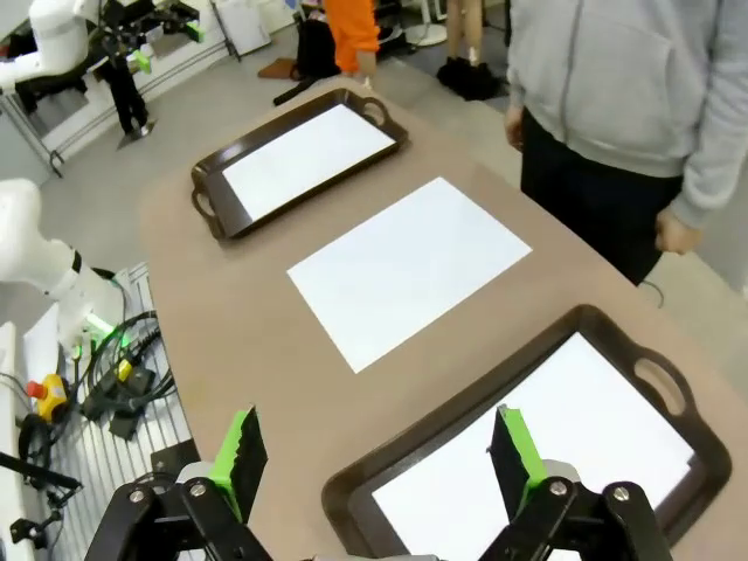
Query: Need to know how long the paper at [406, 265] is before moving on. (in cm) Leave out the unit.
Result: 29.2
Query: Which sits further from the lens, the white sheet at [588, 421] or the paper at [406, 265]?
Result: paper
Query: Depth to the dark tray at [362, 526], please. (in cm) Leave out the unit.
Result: 40.2
